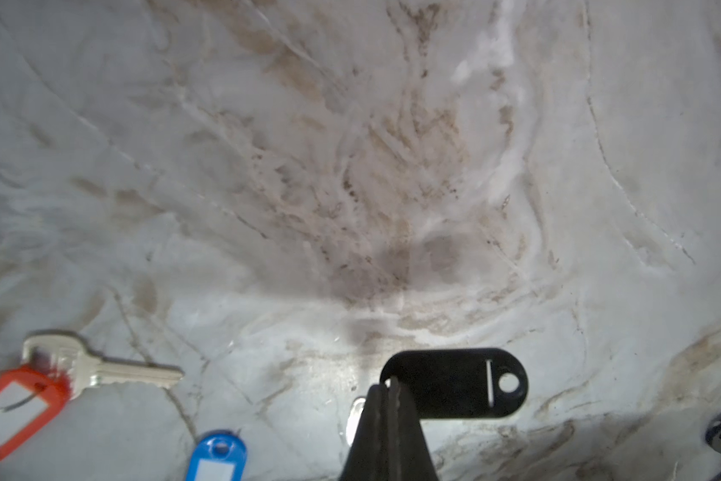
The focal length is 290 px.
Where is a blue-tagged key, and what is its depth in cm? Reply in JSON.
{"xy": [218, 457], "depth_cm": 12.3}
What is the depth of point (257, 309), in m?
0.12
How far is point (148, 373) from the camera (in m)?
0.11
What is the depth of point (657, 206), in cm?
13.2
